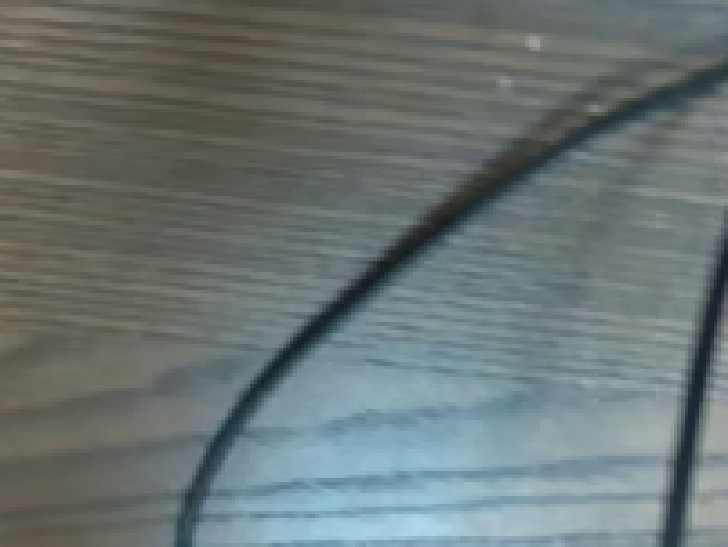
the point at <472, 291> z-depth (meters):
0.273
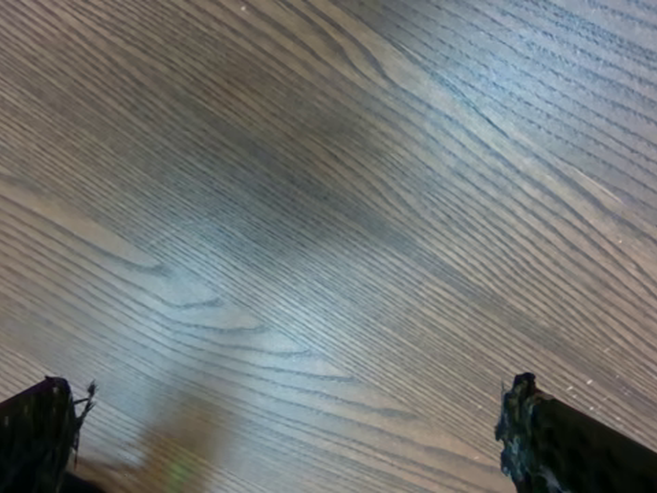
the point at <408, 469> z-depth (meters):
0.302
